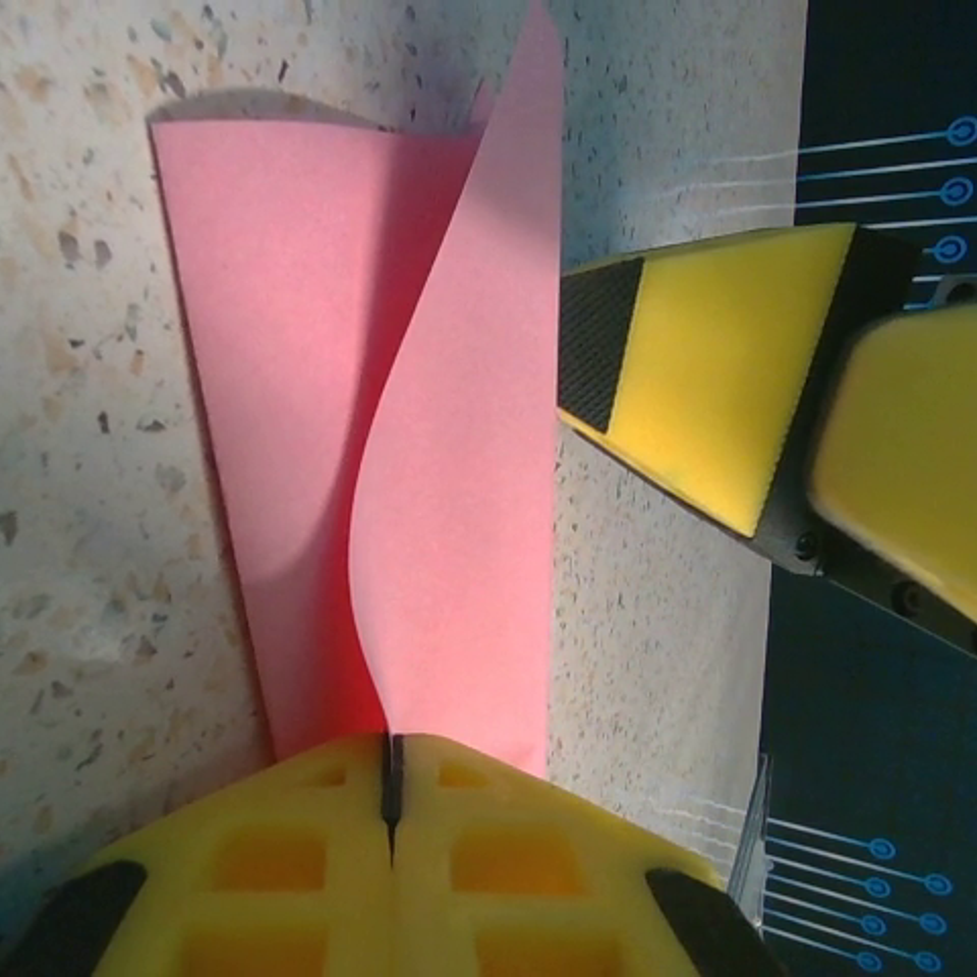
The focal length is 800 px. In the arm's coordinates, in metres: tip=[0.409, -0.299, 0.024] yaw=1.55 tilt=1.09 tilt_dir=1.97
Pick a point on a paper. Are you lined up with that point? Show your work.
Paper: pixel (371, 273)
Going straight down, the gripper lands at: (314, 756)
Gap right in the image ≈ 0.002 m
Gap up in the image ≈ 0.059 m
Image right, in the arm's axes = (cos(yaw), sin(yaw)) = (cos(1.55), sin(1.55)) = (0.021, 1.000)
Image up, in the arm's axes = (-sin(yaw), cos(yaw)) = (-1.000, 0.021)
Move = gap right * image right + gap up * image up = 0.002 * (0.021, 1.000) + 0.059 * (-1.000, 0.021) = (-0.059, 0.003) m
Target = tip + move = (0.409, -0.299) + (-0.059, 0.003) = (0.350, -0.296) m
Distance to move = sqrt((-0.059)^2 + 0.003^2) = 0.059 m
Lined up (within 0.02 m)? 0.059 >= 0.02, so no
